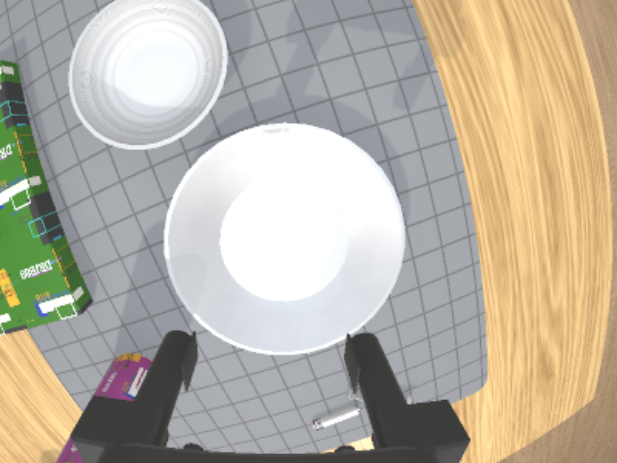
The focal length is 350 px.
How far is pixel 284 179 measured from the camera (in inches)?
9.39

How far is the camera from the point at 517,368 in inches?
12.70

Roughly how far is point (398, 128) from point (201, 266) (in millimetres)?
171

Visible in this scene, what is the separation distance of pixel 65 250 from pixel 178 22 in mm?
186

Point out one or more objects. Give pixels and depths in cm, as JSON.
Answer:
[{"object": "book", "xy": [17, 209], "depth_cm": 19.8}, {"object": "plate", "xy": [284, 238], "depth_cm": 24.9}, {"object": "bowl", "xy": [147, 68], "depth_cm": 20.6}, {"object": "battery", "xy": [335, 417], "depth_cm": 29.3}]

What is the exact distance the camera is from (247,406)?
0.947 feet

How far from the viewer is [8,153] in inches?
7.35

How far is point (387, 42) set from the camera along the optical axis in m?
0.226

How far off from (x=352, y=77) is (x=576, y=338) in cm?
38.6

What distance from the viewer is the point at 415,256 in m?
0.270

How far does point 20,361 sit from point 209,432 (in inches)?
8.16

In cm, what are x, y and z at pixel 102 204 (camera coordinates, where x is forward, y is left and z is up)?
(22.9, 15.1, 2.1)

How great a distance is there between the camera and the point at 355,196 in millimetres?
241

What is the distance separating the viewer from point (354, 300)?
0.841 ft

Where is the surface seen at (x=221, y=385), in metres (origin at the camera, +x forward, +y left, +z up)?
(0.279, 0.075, -0.133)

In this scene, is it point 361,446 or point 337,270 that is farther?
point 361,446
